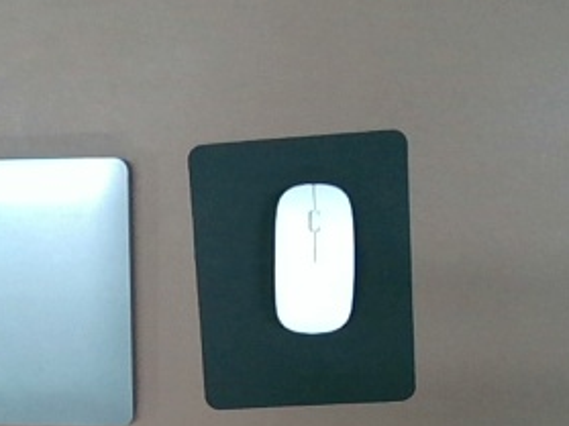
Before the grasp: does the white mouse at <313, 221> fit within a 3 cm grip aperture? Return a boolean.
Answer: false
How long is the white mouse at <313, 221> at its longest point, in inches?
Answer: 4.4 in
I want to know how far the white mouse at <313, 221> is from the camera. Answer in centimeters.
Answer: 58.7 cm
